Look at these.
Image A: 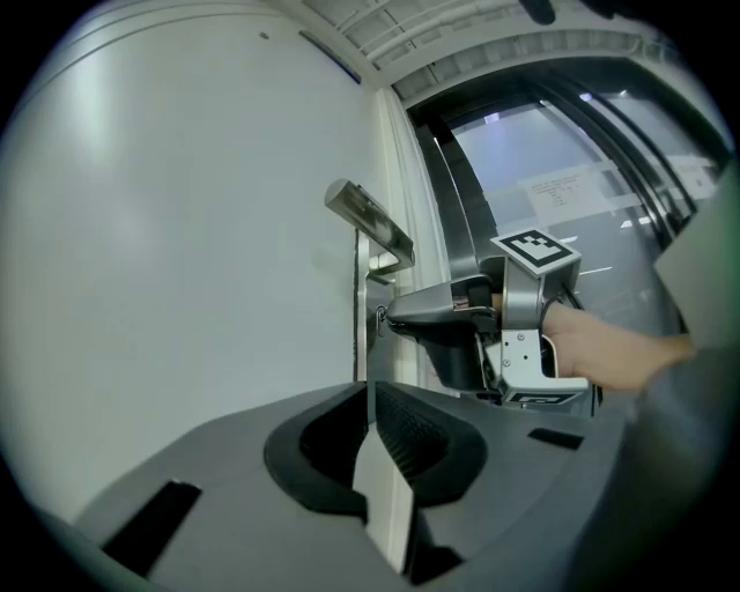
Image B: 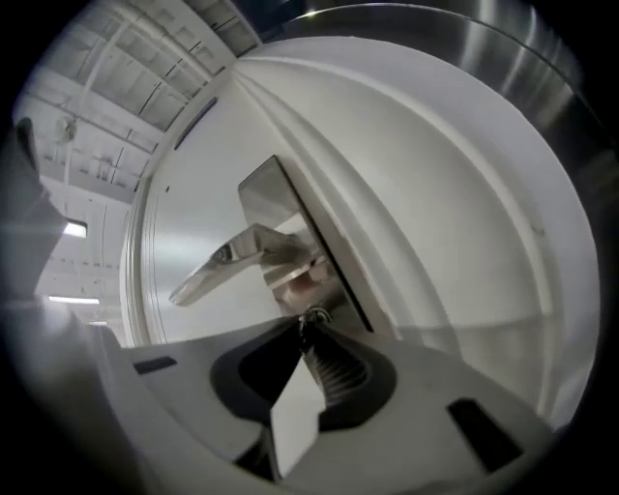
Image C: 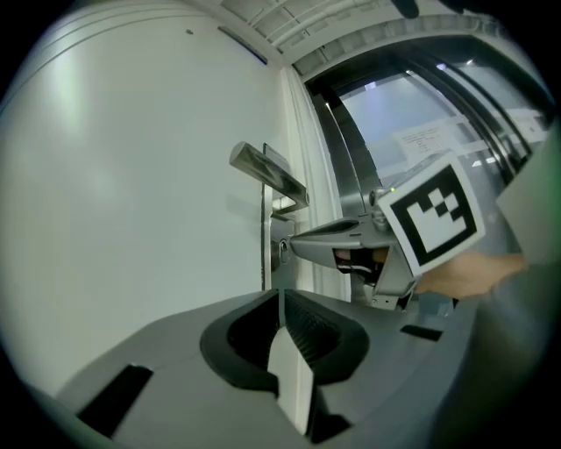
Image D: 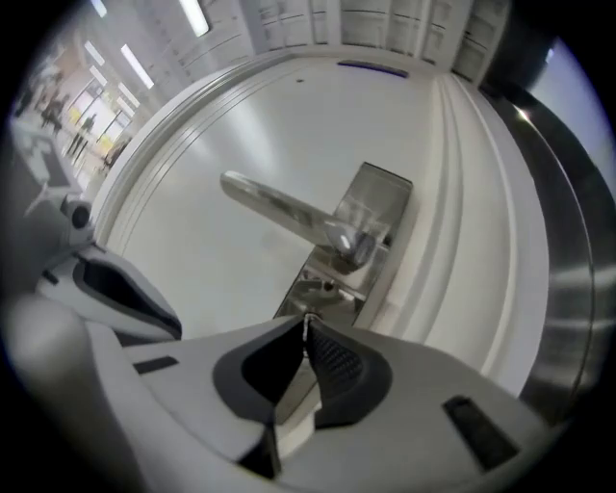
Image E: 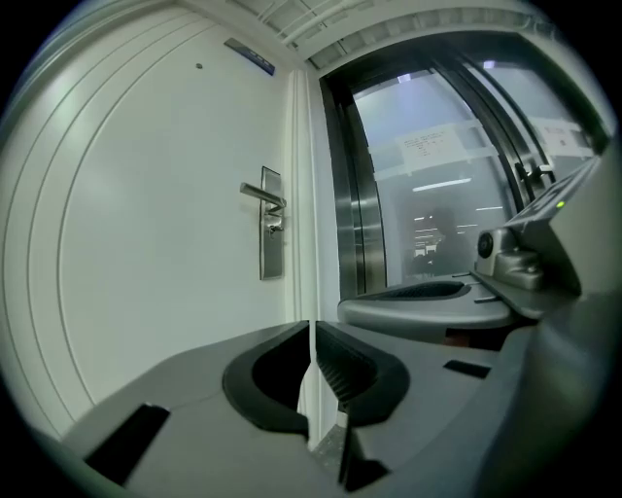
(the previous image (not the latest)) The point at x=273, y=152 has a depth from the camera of 20.7 cm.
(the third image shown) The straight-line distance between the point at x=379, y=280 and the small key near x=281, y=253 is 13.6 cm.
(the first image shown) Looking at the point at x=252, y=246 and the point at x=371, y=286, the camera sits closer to the point at x=252, y=246.
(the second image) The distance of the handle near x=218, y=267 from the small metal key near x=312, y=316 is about 8.5 cm.
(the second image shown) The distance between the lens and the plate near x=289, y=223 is 14.2 cm.
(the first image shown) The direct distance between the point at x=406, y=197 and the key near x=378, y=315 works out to 25.5 cm.
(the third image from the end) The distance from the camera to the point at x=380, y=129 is 56.5 cm.
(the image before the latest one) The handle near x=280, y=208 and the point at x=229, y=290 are 12.2 cm apart.
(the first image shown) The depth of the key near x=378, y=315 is 21.0 cm.
